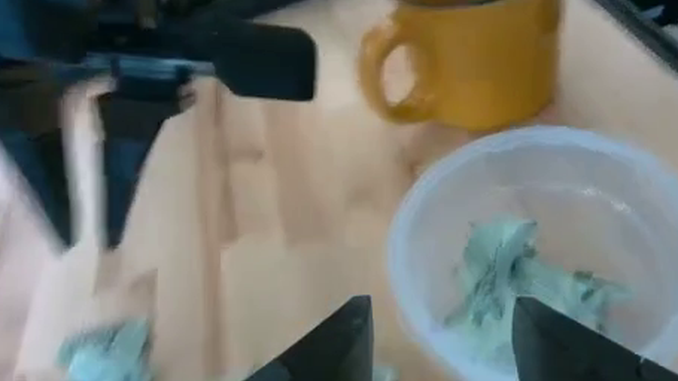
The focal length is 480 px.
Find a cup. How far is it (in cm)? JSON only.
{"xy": [474, 20], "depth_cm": 25.1}
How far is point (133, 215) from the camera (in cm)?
34.2
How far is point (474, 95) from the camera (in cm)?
29.4
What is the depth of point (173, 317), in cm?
28.2
